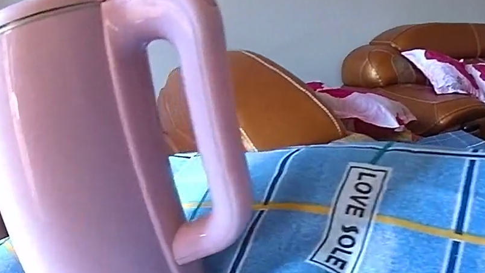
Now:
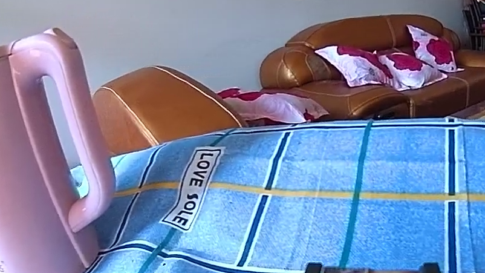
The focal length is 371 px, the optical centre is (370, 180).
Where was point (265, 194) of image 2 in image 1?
[456, 240]
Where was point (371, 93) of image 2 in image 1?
[458, 102]
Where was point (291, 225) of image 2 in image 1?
out of view
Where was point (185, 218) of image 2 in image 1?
[343, 260]
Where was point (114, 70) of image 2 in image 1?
hidden
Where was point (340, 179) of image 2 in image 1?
out of view
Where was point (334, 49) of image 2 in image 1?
[421, 52]
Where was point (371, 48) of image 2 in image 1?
[457, 56]
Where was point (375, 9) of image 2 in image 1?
[461, 16]
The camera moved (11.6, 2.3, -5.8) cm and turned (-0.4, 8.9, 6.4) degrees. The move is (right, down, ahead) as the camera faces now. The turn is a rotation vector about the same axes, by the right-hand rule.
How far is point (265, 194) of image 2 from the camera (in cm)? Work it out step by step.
In image 1: (456, 240)
Lens distortion: small
Corrected for the turn = (456, 240) rotated by (0.4, -8.9, -6.4) degrees = (403, 229)
Disparity in x = 403 - 265 = 138 px
Pixels from centre = 403 - 370 = 33 px
Depth = (focal length * move right - pixels from centre * move ahead) / disparity = (371 * 11.6 - 33 * (-5.8)) / 138 = (4303.6 - (-191.4)) / 138 = 4495 / 138 = 32.6 cm
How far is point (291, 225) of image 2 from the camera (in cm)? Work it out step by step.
In image 1: out of view, so can't triangulate
Estimated depth ≈ 29.6 cm
